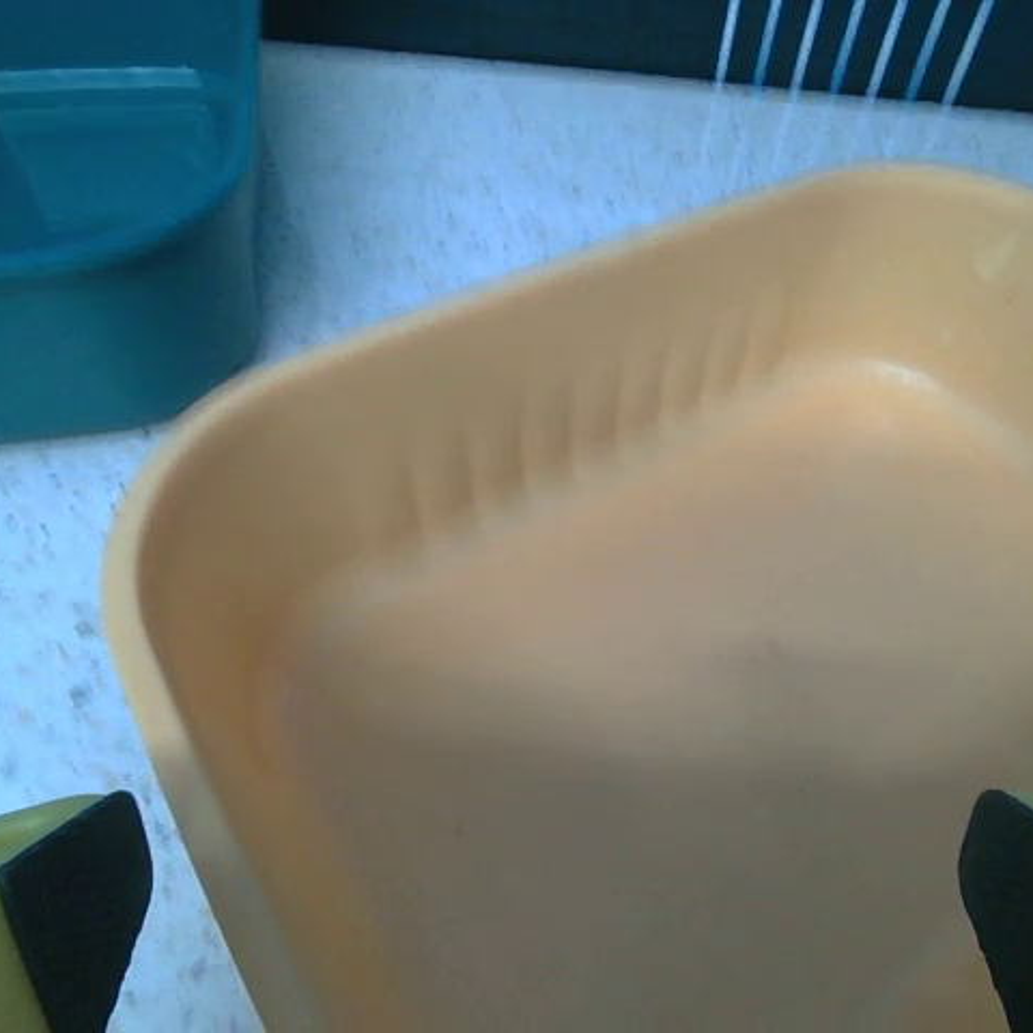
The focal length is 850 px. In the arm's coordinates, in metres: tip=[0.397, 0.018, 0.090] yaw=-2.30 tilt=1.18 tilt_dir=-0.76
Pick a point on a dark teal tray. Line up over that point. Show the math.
Dark teal tray: at (52, 156)
Spot straight below the gripper: (524, 993)
Gap right in the picture ≈ -0.187 m
Gap up in the picture ≈ 0.286 m
Picture right, in the arm's axes = (cos(yaw), sin(yaw)) = (cos(-2.30), sin(-2.30)) = (-0.666, -0.746)
Picture up, in the arm's axes = (-sin(yaw), cos(yaw)) = (0.746, -0.666)
Move = gap right * picture right + gap up * picture up = -0.187 * (-0.666, -0.746) + 0.286 * (0.746, -0.666) = (0.338, -0.051) m
Target = tip + move = (0.397, 0.018) + (0.338, -0.051) = (0.735, -0.033) m
Length of the move = sqrt(0.338^2 + (-0.051)^2) = 0.342 m
Already lined up (within 0.02 m)? 0.342 >= 0.02, so no
